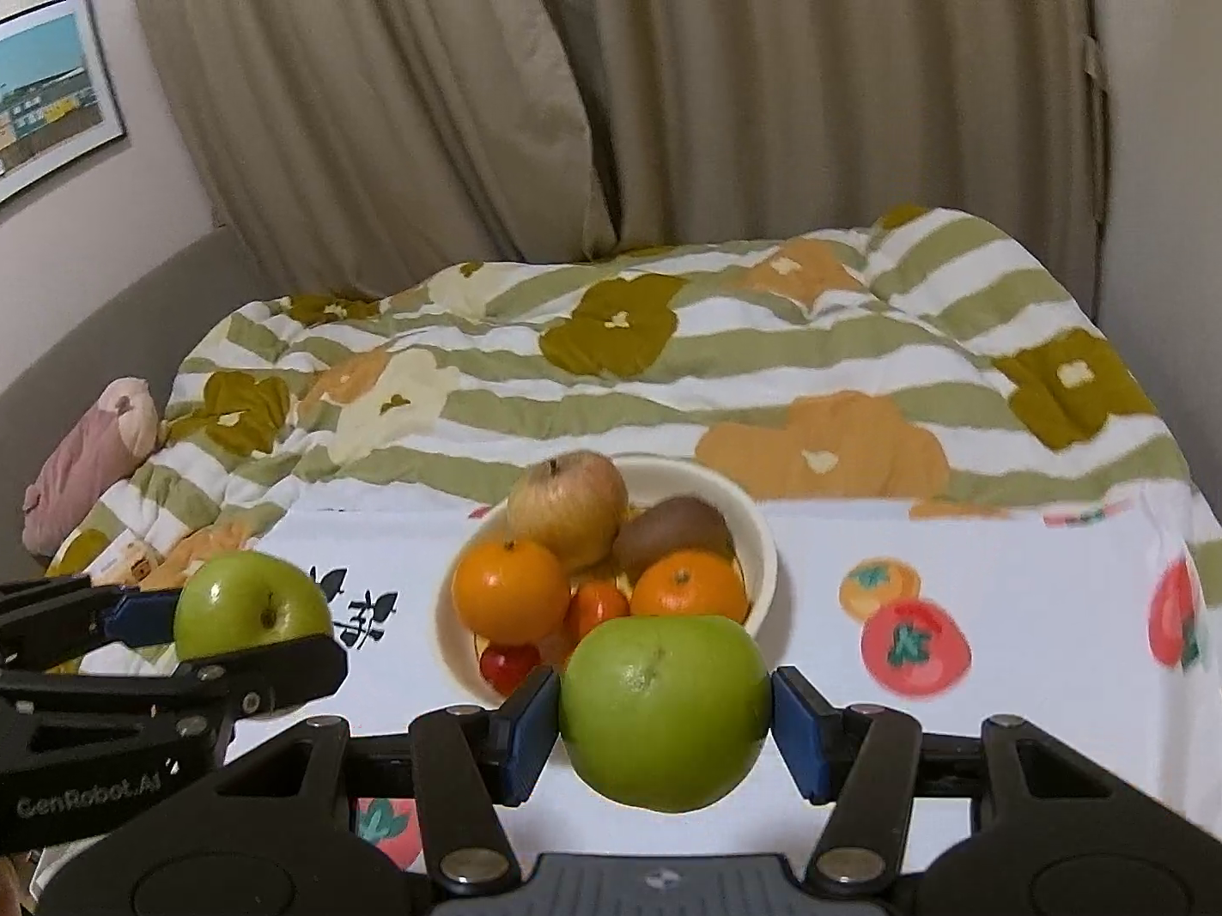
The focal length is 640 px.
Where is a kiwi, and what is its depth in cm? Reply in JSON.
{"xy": [681, 521], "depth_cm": 35.8}
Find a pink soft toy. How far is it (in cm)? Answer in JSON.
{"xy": [113, 439], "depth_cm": 85.9}
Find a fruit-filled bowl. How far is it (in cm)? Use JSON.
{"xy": [652, 478], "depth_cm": 41.2}
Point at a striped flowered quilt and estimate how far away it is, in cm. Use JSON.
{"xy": [909, 358], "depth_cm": 74.5}
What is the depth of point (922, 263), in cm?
92.4
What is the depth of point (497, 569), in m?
0.309
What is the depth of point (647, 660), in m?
0.122
